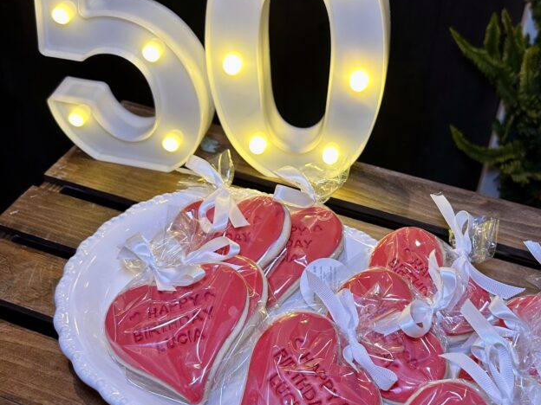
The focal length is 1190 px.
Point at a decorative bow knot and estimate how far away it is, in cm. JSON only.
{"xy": [176, 260], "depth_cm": 70.7}
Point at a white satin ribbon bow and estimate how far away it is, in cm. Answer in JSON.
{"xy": [505, 388], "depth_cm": 64.1}
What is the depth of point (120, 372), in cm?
68.0
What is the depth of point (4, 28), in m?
1.059
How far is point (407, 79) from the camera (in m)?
1.008
